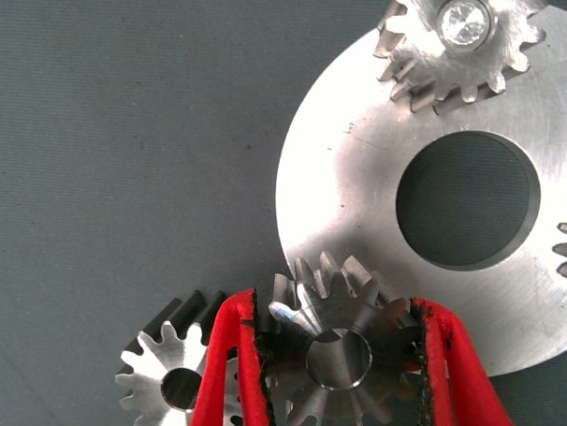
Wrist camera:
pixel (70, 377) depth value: 0.164 metres
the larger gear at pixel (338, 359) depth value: 0.088 metres
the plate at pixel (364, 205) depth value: 0.131 metres
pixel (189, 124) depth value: 0.141 metres
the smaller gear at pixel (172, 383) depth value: 0.126 metres
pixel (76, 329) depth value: 0.160 metres
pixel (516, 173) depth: 0.132 metres
